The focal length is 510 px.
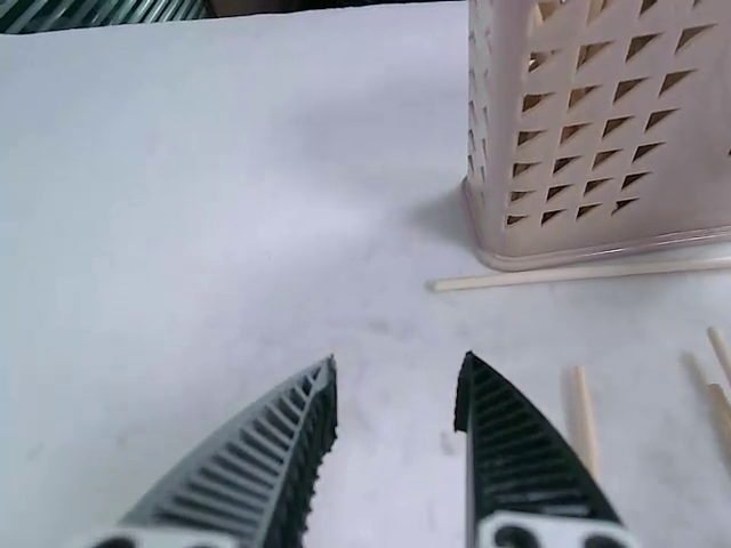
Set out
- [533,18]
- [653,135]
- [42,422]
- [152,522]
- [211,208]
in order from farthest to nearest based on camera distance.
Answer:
[211,208]
[42,422]
[653,135]
[533,18]
[152,522]

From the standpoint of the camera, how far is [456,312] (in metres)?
0.24

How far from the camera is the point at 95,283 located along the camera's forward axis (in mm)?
284

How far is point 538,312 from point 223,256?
0.541 feet

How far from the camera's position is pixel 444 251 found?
0.26 meters

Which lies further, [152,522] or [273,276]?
[273,276]

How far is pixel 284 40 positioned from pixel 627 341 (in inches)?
12.75

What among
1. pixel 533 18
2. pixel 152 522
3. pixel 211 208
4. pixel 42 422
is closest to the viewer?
pixel 152 522

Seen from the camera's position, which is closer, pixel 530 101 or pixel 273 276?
pixel 530 101

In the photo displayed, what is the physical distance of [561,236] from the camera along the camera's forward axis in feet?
0.78

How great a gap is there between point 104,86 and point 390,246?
286mm

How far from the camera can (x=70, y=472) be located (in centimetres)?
22.3

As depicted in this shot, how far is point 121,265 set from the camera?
289mm

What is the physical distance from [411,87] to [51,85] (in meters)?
0.29

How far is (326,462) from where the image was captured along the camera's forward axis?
0.681 ft

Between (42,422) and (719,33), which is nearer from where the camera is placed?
(719,33)

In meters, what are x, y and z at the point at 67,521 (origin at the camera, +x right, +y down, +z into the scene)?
(-0.122, 0.100, 0.210)

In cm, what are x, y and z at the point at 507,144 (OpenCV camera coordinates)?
(5.1, -4.8, 18.8)

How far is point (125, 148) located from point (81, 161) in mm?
30

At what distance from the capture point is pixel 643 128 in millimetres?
189

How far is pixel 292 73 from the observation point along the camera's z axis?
14.54 inches

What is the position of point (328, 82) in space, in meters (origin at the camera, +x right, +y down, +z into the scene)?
(-0.027, -0.134, 0.356)

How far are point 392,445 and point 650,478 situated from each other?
94 mm
